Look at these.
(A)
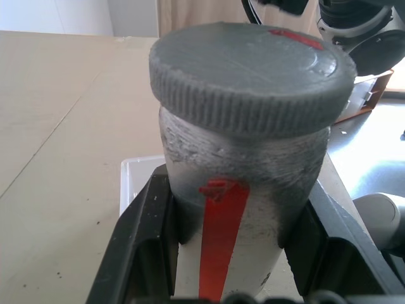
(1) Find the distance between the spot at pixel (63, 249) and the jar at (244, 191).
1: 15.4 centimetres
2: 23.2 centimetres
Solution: 2
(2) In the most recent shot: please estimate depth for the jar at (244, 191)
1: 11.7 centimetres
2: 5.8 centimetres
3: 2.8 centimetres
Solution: 2
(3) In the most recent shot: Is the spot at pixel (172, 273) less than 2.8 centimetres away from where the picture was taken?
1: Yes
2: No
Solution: 2
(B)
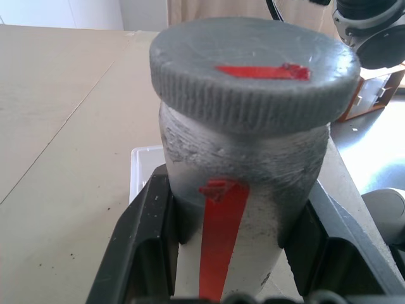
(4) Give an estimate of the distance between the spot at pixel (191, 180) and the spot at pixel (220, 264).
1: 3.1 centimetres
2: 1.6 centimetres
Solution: 1
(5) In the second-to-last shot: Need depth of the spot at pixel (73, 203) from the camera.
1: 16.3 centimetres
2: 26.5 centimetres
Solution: 2
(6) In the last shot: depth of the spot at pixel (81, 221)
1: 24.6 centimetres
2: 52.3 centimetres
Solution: 1
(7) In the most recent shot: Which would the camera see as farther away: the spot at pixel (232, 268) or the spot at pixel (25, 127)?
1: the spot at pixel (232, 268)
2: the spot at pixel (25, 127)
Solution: 2
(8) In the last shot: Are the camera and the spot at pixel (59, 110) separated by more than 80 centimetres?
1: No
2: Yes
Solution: 1
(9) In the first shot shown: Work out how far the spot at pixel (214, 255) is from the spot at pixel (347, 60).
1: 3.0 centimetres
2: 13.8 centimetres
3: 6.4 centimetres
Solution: 3
